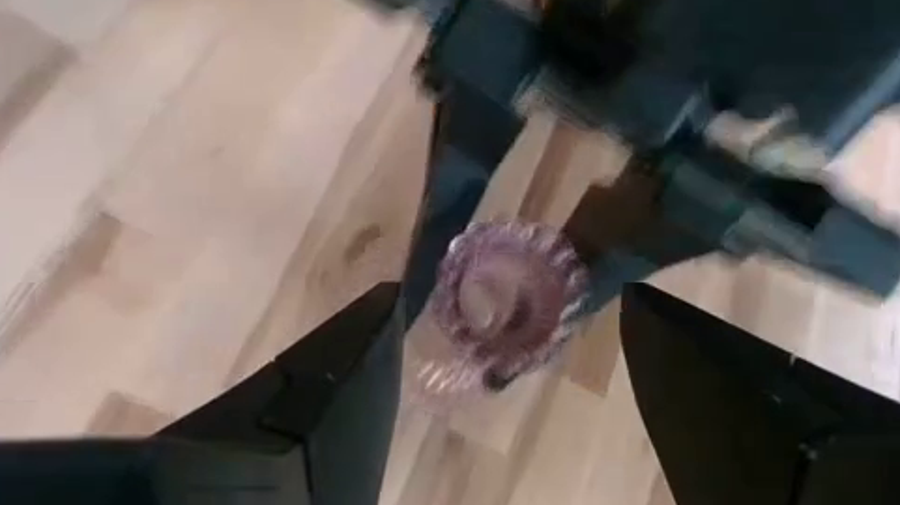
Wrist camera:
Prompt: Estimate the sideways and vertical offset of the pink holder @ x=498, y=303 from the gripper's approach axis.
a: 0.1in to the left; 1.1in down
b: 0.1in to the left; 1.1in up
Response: a: 0.1in to the left; 1.1in down

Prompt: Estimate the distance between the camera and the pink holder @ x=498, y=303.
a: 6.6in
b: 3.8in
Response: a: 6.6in

